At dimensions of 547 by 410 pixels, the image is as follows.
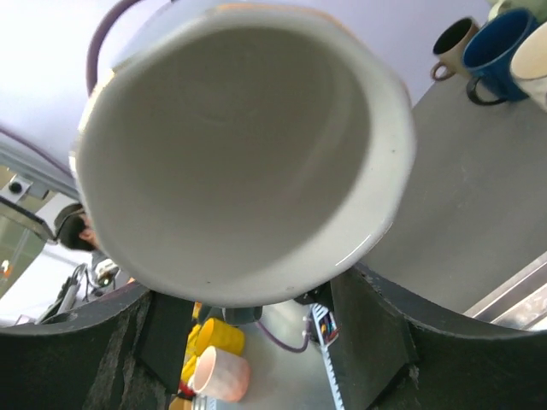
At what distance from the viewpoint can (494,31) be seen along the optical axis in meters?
0.460

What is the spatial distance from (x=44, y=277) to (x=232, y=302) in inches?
159.70

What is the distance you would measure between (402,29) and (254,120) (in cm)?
66.2

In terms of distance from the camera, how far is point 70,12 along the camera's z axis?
22.11 inches

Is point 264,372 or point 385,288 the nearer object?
point 385,288

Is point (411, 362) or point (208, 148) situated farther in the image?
point (208, 148)

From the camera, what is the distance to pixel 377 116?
8.2 cm

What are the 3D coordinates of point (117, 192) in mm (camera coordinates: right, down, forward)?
(-41, -4, 87)

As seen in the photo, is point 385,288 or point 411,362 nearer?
point 411,362

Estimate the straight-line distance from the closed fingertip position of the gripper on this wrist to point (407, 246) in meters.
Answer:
0.413

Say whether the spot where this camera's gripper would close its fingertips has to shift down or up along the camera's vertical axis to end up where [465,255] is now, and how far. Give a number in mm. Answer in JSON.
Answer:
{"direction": "down", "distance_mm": 40}

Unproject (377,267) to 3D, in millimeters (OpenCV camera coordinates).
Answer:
(167, 96, 538)

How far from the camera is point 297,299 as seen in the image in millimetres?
510

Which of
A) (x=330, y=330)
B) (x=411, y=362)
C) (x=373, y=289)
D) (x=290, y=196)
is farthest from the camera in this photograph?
(x=330, y=330)

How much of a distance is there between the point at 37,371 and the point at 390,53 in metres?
0.737

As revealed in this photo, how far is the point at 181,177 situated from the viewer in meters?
0.111

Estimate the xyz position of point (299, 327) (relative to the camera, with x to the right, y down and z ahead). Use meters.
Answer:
(0.050, 0.227, 0.633)

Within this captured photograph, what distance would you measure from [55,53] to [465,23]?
691 mm

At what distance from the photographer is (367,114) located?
0.084m

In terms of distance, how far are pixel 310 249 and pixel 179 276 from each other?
0.040 m

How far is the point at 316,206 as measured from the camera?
0.109m

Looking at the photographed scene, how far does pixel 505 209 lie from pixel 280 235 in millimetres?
401

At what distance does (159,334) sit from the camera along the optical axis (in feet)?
0.297

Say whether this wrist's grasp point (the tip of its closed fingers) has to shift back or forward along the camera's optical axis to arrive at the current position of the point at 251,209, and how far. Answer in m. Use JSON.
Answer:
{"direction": "back", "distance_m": 0.033}

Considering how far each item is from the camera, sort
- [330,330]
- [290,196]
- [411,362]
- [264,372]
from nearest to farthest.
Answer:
[411,362], [290,196], [330,330], [264,372]

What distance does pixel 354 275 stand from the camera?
0.109 m

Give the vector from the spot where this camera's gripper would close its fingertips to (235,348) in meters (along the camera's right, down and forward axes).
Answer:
(-0.081, 0.294, 0.599)
